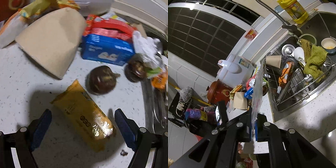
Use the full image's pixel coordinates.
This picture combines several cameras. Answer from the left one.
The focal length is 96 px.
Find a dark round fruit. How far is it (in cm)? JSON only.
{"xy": [102, 82], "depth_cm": 11.6}
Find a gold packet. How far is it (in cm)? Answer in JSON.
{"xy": [84, 117], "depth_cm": 10.8}
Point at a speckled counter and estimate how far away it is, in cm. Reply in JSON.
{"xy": [5, 94], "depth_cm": 11.8}
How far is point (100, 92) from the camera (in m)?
0.125
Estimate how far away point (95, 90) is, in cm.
12.5
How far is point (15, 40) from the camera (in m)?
0.092
